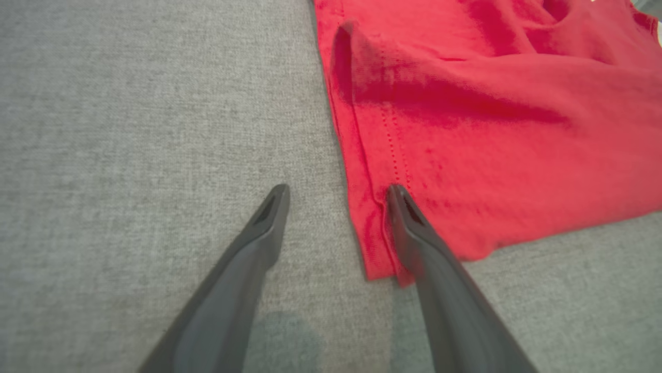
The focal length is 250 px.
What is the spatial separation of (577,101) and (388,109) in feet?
0.340

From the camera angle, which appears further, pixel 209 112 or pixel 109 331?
pixel 209 112

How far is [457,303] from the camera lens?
0.200 ft

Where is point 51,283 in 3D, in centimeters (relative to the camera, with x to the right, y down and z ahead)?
(-8.2, 3.1, 6.9)

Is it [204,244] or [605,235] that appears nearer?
[204,244]

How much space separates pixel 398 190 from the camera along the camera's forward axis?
0.313ft

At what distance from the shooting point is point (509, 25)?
0.477ft

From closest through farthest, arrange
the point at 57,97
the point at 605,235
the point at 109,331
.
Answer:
the point at 109,331 < the point at 57,97 < the point at 605,235

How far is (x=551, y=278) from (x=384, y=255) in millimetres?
76

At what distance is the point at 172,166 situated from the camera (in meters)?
0.090

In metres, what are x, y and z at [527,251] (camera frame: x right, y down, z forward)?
(0.084, 0.031, 0.106)

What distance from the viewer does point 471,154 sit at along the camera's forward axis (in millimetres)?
113

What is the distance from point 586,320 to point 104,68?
227mm

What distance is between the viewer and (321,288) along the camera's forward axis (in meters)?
0.084

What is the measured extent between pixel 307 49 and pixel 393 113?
55 millimetres

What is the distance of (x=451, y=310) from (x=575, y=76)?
0.143 meters

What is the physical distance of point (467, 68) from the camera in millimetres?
110

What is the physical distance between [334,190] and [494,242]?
6.7 cm

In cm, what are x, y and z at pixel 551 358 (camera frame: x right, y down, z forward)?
(8.5, 6.9, 9.2)

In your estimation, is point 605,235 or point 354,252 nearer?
point 354,252

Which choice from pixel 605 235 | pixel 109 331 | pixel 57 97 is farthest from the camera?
pixel 605 235

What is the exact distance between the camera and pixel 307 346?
78mm

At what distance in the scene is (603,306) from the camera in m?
0.104
